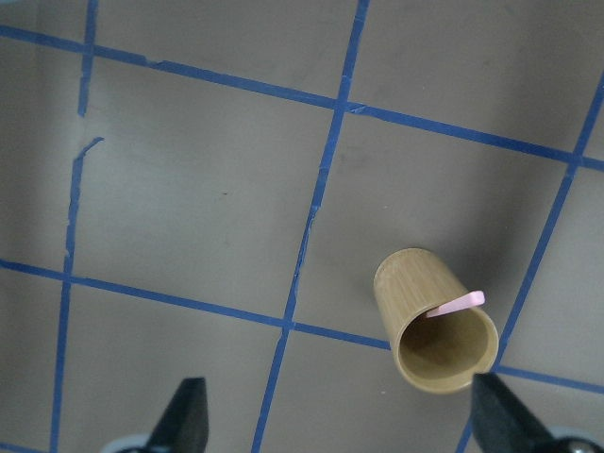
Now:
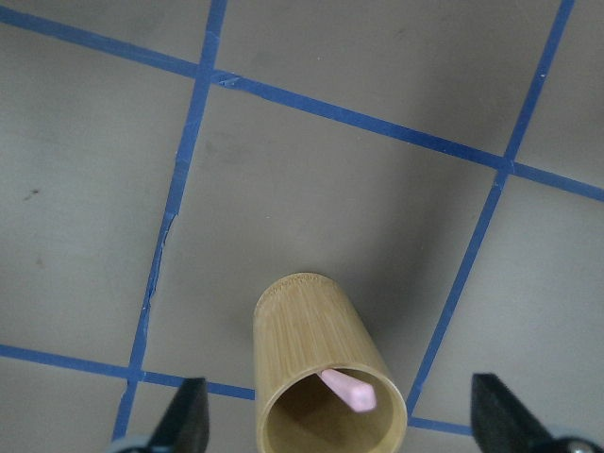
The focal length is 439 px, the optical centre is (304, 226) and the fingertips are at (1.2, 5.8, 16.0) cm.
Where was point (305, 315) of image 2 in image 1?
[419, 274]
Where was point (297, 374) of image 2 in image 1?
[422, 308]
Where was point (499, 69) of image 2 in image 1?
[567, 84]
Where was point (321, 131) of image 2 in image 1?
[425, 141]
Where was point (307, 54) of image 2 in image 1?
[414, 85]
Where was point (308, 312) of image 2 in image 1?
[421, 273]
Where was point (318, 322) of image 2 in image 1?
[431, 278]
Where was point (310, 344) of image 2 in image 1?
[428, 291]
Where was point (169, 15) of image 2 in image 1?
[316, 67]
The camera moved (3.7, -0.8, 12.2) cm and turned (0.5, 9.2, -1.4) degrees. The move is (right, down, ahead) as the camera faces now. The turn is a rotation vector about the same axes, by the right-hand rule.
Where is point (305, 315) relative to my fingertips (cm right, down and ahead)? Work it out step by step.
Match in image 1: (419, 274)
Lens distortion: small
Without the rotation = (419, 274) rotated by (-0.5, -9.2, 1.4) degrees = (345, 278)
Disparity in x = 345 - 305 = 40 px
Pixels from centre = 345 - 304 = 41 px
Depth = (focal length * move right - pixels from centre * move ahead) / disparity = (439 * 3.7 - 41 * 12.2) / 40 = (1624.3 - 500.2) / 40 = 1124.1 / 40 = 28.1 cm
Right of the camera = (x - centre x) * depth / focal length = (305 - 304) * 28.1 / 439 = 0.1 cm
Down from the camera = (y - centre y) * depth / focal length = (315 - 226) * 28.1 / 439 = 5.7 cm
Offset = (right, down, depth) - fingertips = (0.1, 5.7, 28.1) - (1.2, 5.8, 16.0) = (-1.1, -0.1, 12.1) cm
Between the fingers? no
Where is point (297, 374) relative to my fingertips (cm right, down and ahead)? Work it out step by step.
Match in image 1: (422, 308)
Lens distortion: small
Without the rotation = (422, 308) rotated by (-0.5, -9.2, 1.4) degrees = (347, 311)
Disparity in y = 311 - 374 = -63 px
Pixels from centre = 311 - 226 = 85 px
Depth = (focal length * move down - pixels from centre * move ahead) / disparity = (439 * (-0.8) - 85 * 12.2) / (-63) = (-351.2 - 1037) / (-63) = -1388.2 / (-63) = 22.0 cm
Right of the camera = (x - centre x) * depth / focal length = (297 - 304) * 22.0 / 439 = -0.4 cm
Down from the camera = (y - centre y) * depth / focal length = (374 - 226) * 22.0 / 439 = 7.4 cm
Offset = (right, down, depth) - fingertips = (-0.4, 7.4, 22.0) - (1.2, 5.8, 16.0) = (-1.6, 1.6, 6.0) cm
Between the fingers? no
